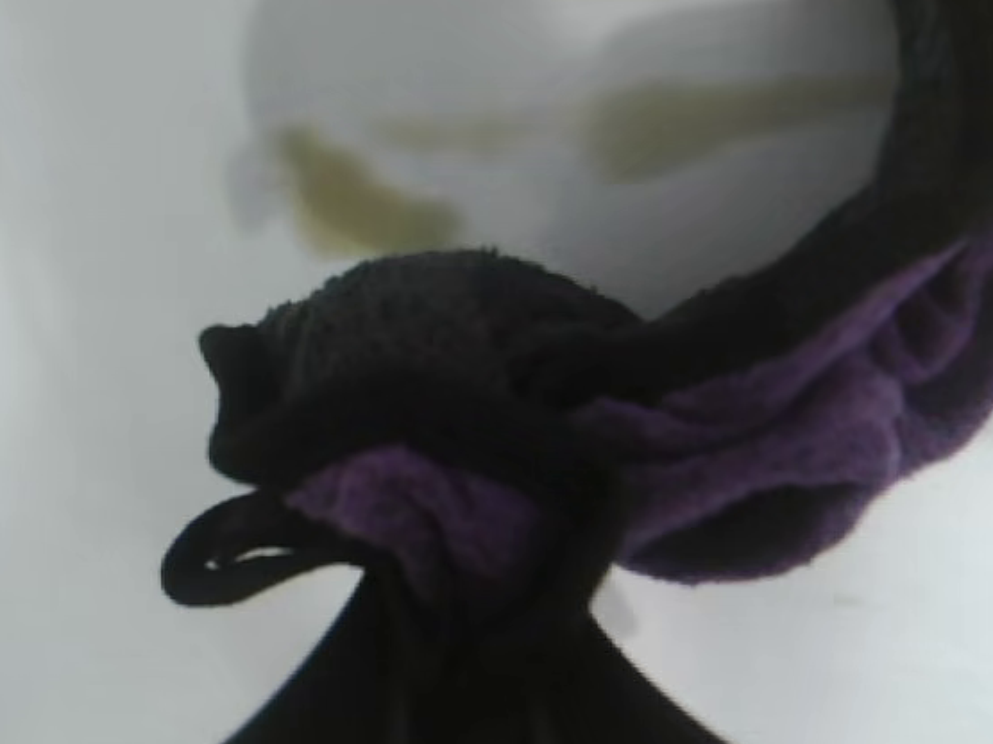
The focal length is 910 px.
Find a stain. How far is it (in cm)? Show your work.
Location: (351, 215)
Edge pixels: (328, 255), (373, 175)
Apparent size = √((373 − 328)² + (255 − 175)²) = 92 px
Actual size ≈ 1.7 cm
Depth = focal length × actual size / apparent size = 910 × 1.7 / 92 = 16.8 cm
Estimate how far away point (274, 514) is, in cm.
10.4
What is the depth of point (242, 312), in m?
0.173
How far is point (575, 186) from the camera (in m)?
0.145
